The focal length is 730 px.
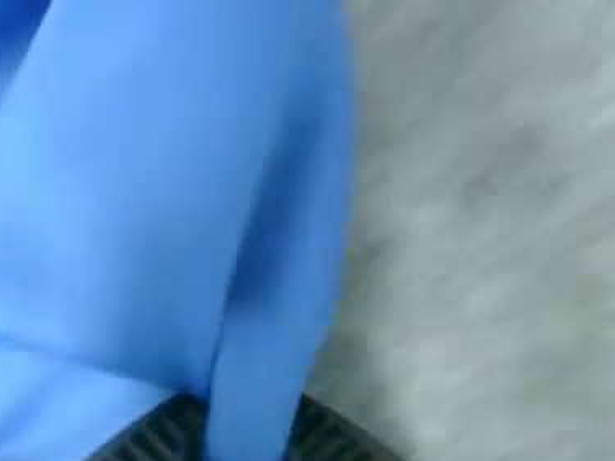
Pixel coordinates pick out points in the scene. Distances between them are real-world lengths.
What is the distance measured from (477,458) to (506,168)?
0.074m

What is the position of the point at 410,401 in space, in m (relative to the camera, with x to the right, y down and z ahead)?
(0.026, 0.044, 0.188)

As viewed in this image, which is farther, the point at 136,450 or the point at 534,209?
the point at 534,209

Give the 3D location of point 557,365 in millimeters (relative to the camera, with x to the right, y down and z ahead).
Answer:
(62, 34, 184)

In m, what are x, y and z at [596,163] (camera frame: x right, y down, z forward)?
(0.068, -0.016, 0.179)

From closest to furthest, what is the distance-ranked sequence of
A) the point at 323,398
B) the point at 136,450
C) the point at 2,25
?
the point at 136,450 < the point at 2,25 < the point at 323,398

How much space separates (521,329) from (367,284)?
0.040 m

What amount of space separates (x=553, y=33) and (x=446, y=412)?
95mm

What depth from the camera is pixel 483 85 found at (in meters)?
0.179

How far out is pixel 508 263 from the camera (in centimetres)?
18.3

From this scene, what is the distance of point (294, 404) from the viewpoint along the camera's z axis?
0.415 ft

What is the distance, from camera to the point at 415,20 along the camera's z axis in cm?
17.8

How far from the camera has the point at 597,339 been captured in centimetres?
18.3

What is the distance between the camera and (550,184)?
18.0cm

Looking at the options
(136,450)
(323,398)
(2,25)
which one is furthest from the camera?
(323,398)

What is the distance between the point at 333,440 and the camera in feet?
0.369

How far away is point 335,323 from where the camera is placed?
0.187 m

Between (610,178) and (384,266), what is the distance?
0.188 feet

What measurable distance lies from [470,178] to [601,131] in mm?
32

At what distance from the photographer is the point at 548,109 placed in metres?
0.178

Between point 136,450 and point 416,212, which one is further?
point 416,212

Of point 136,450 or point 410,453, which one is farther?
point 410,453

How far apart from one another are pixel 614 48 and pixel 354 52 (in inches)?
2.34
